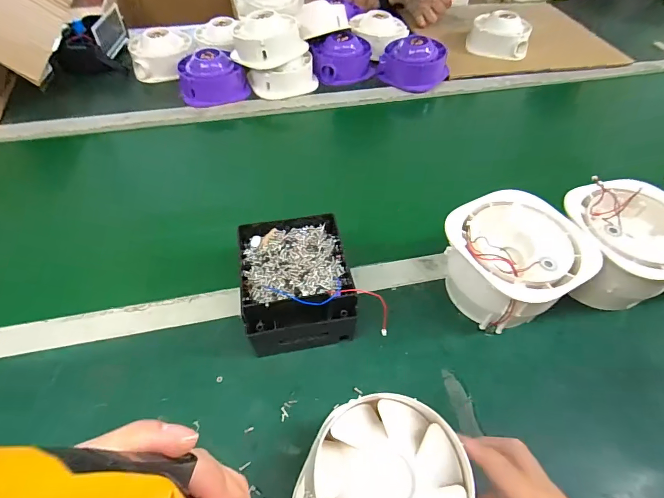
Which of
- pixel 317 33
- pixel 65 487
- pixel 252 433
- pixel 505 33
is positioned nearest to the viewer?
pixel 65 487

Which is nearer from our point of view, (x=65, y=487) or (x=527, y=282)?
(x=65, y=487)

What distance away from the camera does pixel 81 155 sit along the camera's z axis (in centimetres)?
78.0

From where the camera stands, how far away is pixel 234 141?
2.817ft

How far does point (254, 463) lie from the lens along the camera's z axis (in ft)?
1.152

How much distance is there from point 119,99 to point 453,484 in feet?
3.139

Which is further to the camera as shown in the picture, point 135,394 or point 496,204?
point 496,204

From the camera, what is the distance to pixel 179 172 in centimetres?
85.5

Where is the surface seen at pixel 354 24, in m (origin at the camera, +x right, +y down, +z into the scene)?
(0.053, -0.539, 0.895)

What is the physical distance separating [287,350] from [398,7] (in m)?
1.042

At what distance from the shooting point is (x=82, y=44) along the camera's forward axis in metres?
0.780

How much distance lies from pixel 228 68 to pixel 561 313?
0.719 metres

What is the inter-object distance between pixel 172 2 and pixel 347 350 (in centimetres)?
167.6

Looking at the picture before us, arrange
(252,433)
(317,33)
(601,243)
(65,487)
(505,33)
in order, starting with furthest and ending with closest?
(505,33), (317,33), (601,243), (252,433), (65,487)

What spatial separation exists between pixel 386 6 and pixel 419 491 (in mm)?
1132

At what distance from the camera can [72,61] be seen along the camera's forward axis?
0.769 metres

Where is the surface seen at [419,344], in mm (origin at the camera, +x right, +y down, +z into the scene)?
(103, 112, 439)

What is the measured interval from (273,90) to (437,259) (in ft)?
1.640

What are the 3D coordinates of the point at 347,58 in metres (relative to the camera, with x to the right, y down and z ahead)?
(0.033, -0.412, 0.805)

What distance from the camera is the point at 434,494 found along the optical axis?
0.902ft

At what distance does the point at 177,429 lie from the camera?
148mm

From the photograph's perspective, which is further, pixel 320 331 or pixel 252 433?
pixel 320 331

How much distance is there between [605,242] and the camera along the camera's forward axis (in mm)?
414
